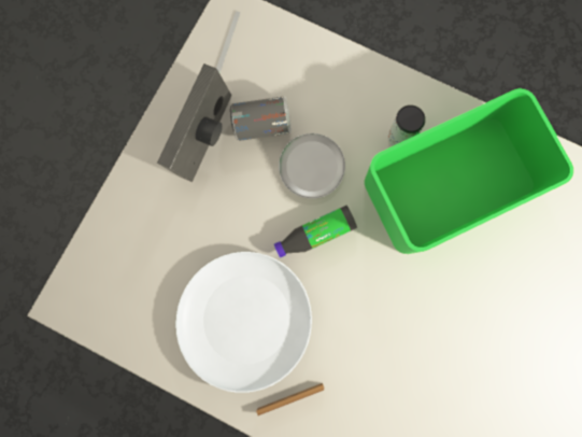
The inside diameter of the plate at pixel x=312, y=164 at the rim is 13.1 centimetres.
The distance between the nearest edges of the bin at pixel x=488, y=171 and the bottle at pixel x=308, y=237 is 5.0 centimetres.
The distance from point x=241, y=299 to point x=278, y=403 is 19.8 centimetres.
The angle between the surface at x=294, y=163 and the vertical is 90°.
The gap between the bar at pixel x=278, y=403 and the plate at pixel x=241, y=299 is 3.4 centimetres.
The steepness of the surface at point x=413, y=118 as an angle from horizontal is 0°.
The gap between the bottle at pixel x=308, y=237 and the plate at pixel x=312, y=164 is 3.7 centimetres.
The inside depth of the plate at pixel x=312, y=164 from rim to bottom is 0.7 centimetres.
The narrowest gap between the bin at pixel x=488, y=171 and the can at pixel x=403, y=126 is 0.9 centimetres.
